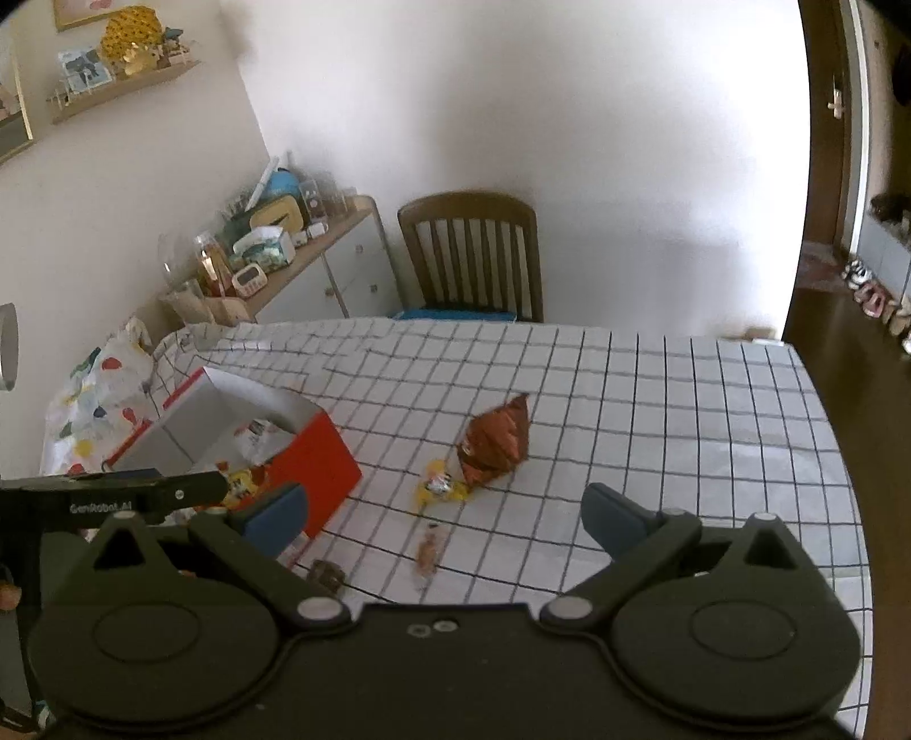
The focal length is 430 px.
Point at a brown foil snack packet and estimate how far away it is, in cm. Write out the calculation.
Position in the image: (495, 445)
Edge pixels: (460, 460), (529, 427)
Size in pixels = sqrt((529 - 460)^2 + (460 - 427)^2) = 76 px
Actual size: about 7.3 cm
Distance = focal length * actual size / size in pixels = 430 * 7.3 / 76 = 41.3 cm
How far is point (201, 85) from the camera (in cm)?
85.2
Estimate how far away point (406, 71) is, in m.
0.89
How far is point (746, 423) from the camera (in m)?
0.38
